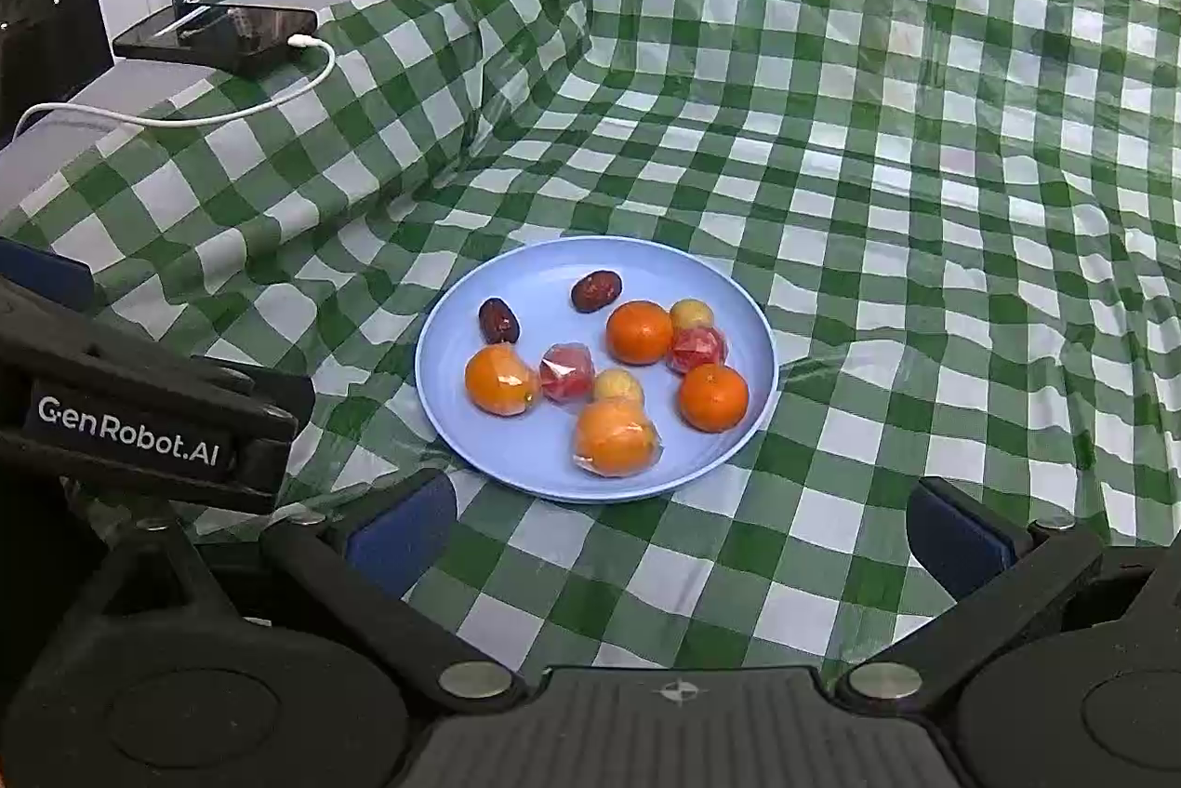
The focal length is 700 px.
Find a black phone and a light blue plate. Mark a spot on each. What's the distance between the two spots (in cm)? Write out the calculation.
Black phone: at (218, 36), depth ≈ 35.3 cm
Light blue plate: at (521, 469), depth ≈ 33.3 cm
Gap across the image ≈ 34.1 cm
Depth gap = 35.3 - 33.3 = 2.0 cm
Distance = sqrt(gap across the image^2 + depth gap^2) = sqrt(34.1^2 + 2.0^2) = 34.2 cm
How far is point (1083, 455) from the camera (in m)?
0.35
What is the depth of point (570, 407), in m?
0.36
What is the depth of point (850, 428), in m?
0.37
